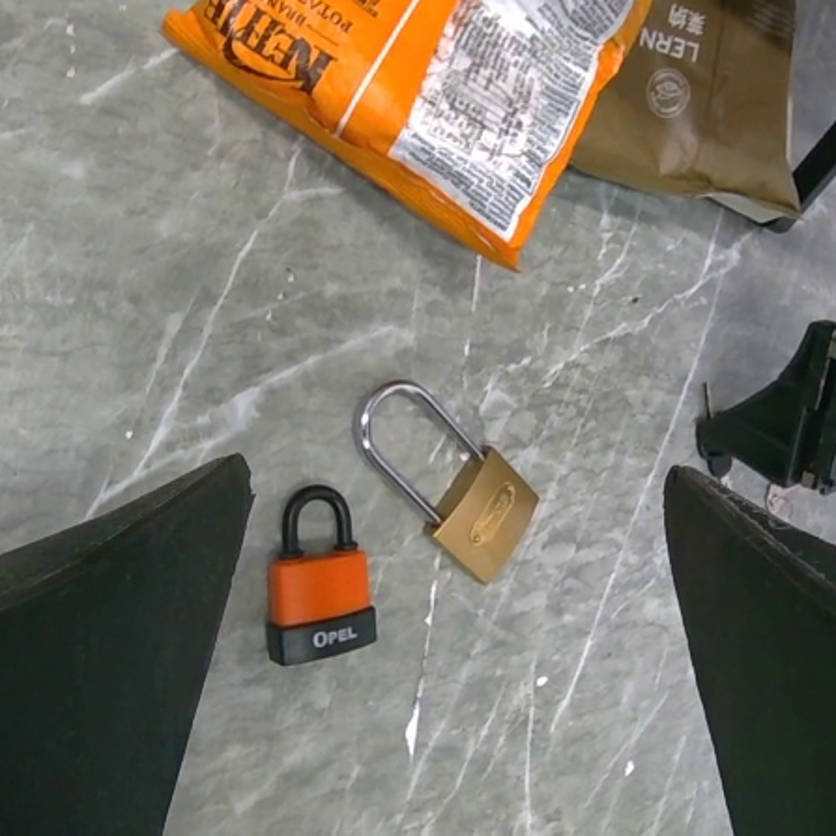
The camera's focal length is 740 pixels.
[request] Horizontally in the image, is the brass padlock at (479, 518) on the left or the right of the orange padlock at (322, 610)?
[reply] right
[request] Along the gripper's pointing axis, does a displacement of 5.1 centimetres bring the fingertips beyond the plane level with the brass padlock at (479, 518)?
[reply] Nope
